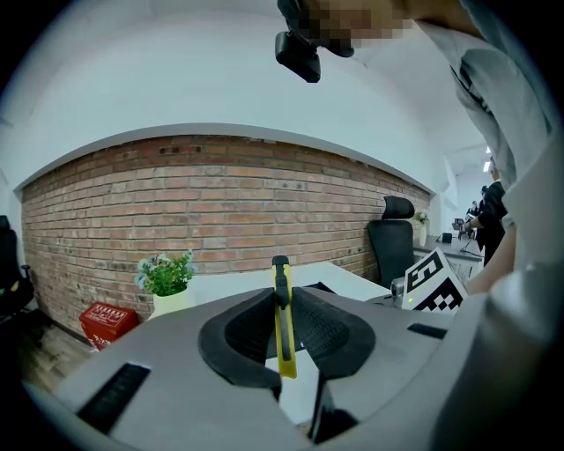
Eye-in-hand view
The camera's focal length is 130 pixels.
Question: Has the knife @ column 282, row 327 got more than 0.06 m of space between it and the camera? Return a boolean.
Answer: True

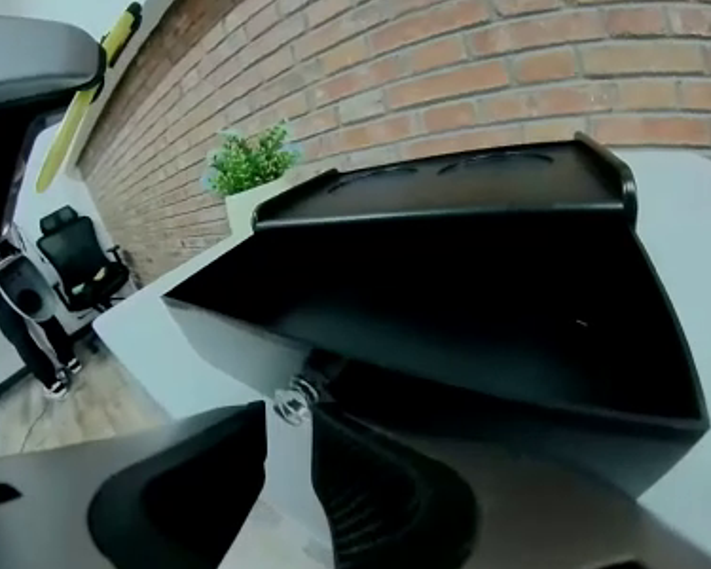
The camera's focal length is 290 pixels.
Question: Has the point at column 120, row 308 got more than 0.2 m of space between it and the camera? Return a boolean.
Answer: True

